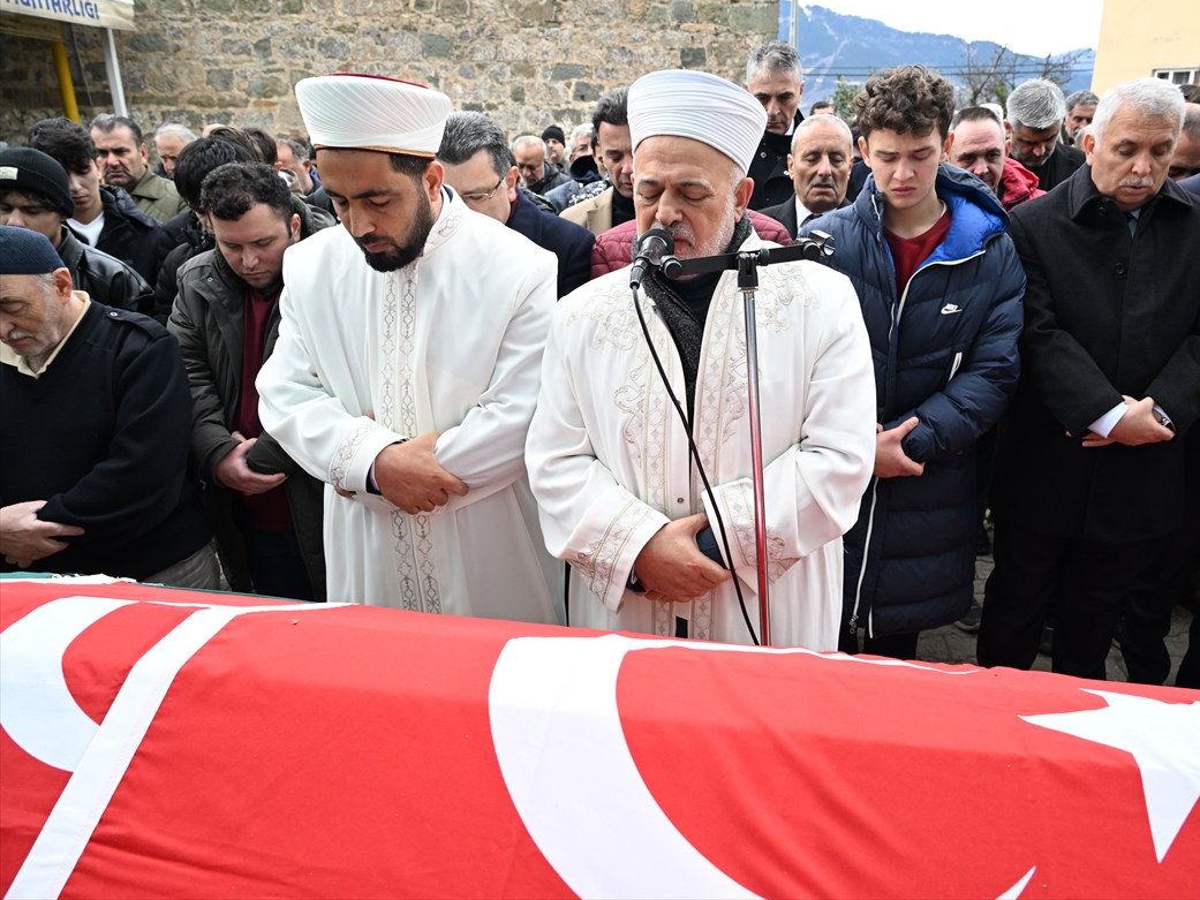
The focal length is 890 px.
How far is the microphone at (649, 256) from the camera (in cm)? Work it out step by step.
Edges: (630, 280), (674, 242)
True size across the view ≈ 10.6 cm
Size in pixels = √((674 − 630)² + (280 − 242)²) = 58 px
Distance from the camera = focal length × true size / size in pixels = 890 × 10.6 / 58 = 162.7 cm
